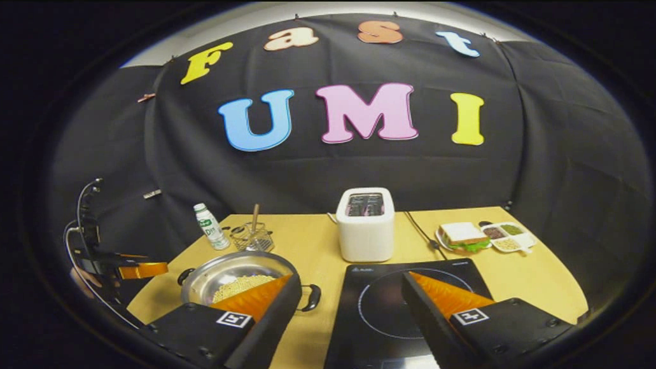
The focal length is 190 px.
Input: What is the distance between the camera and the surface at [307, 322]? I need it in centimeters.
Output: 25.8 cm
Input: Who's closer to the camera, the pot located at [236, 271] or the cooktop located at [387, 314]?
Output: the cooktop
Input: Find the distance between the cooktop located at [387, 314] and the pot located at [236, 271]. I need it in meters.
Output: 0.357 m
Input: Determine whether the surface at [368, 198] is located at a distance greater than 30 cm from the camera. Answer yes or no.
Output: yes
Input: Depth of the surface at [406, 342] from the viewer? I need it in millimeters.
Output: 157 mm
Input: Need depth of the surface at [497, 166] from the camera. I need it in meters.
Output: 0.609 m
